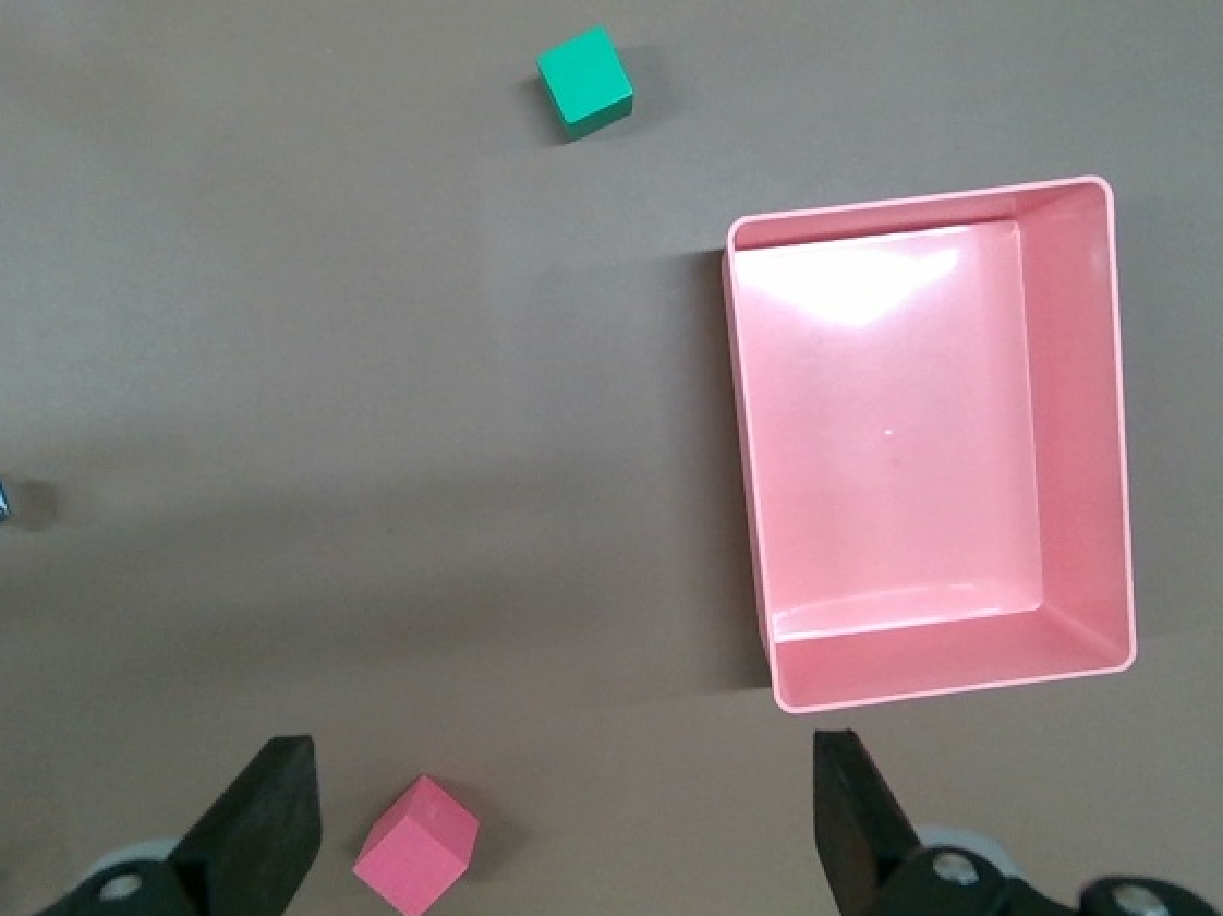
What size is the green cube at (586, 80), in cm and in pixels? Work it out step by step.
Actual span ≈ 5.7 cm
Edges: (568, 42), (606, 123)
Span in pixels = √((606 - 568)² + (123 - 42)²) = 89 px
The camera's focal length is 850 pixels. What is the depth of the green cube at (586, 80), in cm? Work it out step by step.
Depth = focal length × actual span / span in pixels = 850 × 5.7 / 89 = 54.4 cm
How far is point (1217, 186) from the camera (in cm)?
61.6
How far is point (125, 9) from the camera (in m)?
0.588
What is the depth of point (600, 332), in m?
0.623
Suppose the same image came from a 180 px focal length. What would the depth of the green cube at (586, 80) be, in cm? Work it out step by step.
Depth = focal length × actual span / span in pixels = 180 × 5.7 / 89 = 11.5 cm
